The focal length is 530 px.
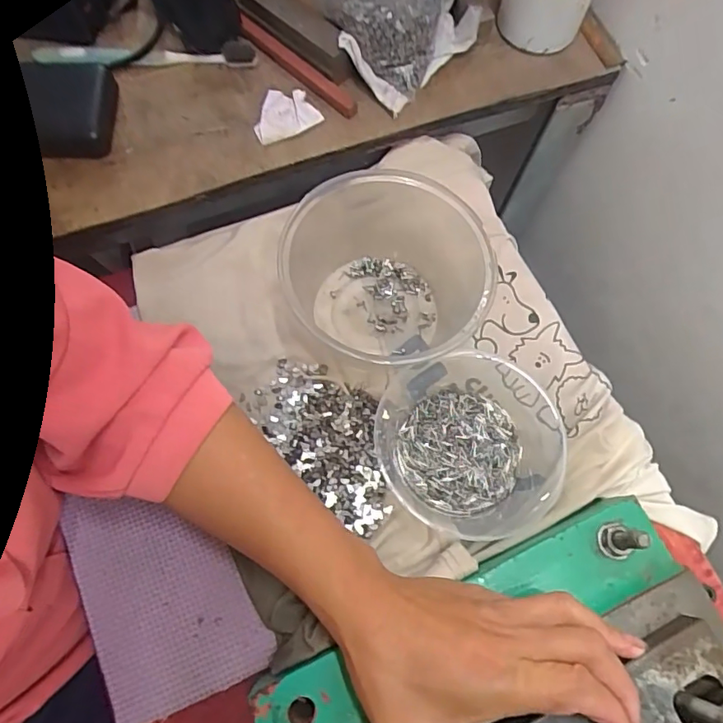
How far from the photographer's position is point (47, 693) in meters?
0.390

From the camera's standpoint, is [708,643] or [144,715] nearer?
[708,643]

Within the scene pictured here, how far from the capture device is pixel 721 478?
1.739 feet

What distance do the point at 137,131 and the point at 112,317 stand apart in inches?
8.40

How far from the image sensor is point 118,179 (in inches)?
16.34

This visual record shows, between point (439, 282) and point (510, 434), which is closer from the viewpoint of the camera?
point (510, 434)

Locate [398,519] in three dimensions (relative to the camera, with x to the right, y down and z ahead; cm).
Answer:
(2.5, 10.6, 35.9)

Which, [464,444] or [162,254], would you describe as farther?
[162,254]

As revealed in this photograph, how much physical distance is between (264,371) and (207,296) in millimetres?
75

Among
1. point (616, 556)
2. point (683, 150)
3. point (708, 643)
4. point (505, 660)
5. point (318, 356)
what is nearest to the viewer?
point (505, 660)

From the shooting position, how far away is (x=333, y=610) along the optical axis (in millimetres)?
265

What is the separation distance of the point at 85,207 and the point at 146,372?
19.4 cm

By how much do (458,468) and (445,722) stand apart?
160mm

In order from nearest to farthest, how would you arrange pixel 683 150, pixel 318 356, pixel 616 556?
1. pixel 616 556
2. pixel 318 356
3. pixel 683 150

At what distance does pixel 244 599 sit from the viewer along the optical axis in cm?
34.8

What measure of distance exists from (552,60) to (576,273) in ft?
0.923

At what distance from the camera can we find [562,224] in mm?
646

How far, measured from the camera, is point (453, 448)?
0.374 meters

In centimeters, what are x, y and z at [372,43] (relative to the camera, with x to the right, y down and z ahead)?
(0.9, -25.0, 41.8)

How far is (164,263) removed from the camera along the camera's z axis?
0.422m

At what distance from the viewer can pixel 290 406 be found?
387 mm

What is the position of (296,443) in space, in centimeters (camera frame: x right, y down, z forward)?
(-4.6, 5.8, 37.6)

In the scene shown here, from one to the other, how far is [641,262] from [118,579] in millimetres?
626
